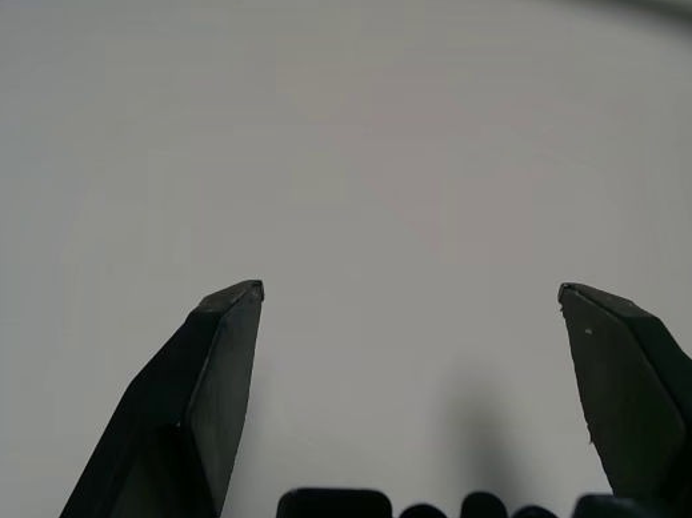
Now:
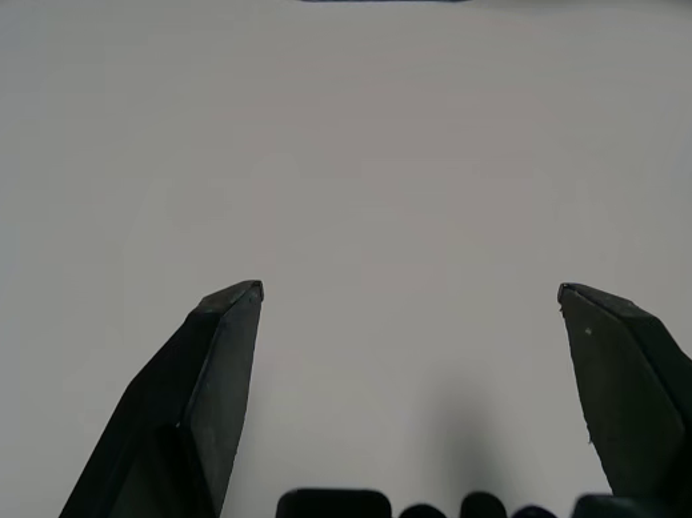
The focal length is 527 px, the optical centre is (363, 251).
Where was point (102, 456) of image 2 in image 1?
on the gripper
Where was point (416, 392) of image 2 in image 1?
[425, 386]
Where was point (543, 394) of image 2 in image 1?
[557, 390]
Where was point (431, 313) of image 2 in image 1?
[441, 304]
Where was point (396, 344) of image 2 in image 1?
[405, 336]
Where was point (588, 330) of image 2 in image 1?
on the gripper
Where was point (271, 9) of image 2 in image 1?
out of view
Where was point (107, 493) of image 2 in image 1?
on the gripper
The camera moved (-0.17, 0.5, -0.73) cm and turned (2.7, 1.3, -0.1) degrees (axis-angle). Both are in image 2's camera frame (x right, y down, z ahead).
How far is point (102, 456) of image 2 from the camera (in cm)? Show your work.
In image 1: it moves with the camera, so can't triangulate
Depth by eye ≈ 7.1 cm
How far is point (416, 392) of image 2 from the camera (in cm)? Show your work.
In image 1: (425, 386)
Lens distortion: small
Without the rotation = (425, 386) rotated by (-2.7, -1.3, 0.1) degrees = (413, 413)
Disparity in y = 413 - 392 = 21 px
Pixels from centre = 413 - 251 = 162 px
Depth = (focal length · move down - pixels from centre · move ahead) / disparity = (527 · 0.5 - 162 · (-0.73)) / 21 = (263.5 - (-118.26)) / 21 = 381.76 / 21 = 18.2 cm
